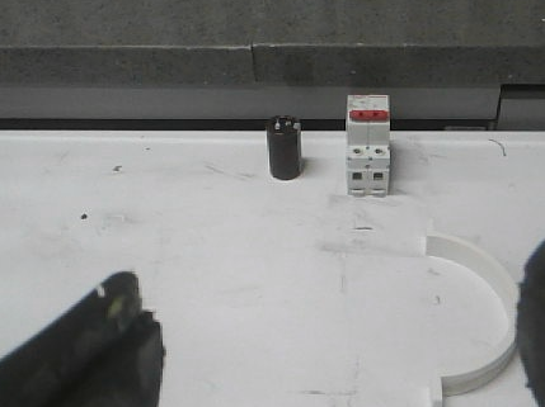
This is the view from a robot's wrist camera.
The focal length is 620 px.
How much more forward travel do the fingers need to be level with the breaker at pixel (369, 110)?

0.386 meters

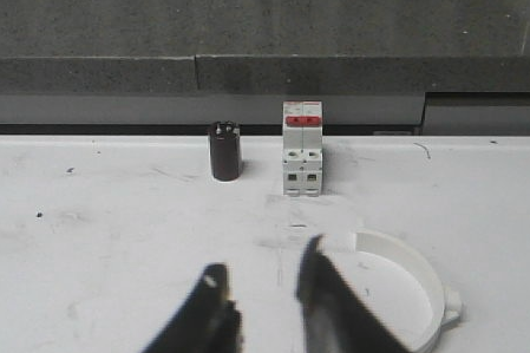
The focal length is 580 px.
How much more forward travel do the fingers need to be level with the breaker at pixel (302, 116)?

0.388 meters

